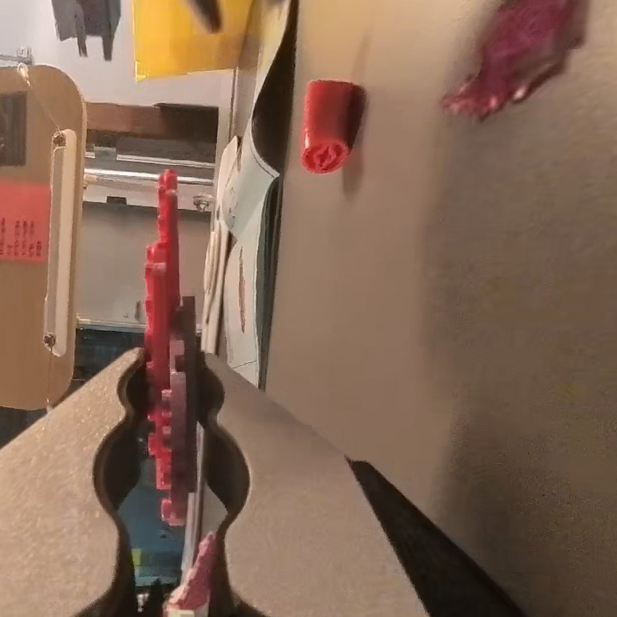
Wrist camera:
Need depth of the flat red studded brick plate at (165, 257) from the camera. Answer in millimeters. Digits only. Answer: 129
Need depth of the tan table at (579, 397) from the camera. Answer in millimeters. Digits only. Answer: 88
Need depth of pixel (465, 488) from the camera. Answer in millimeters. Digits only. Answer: 109
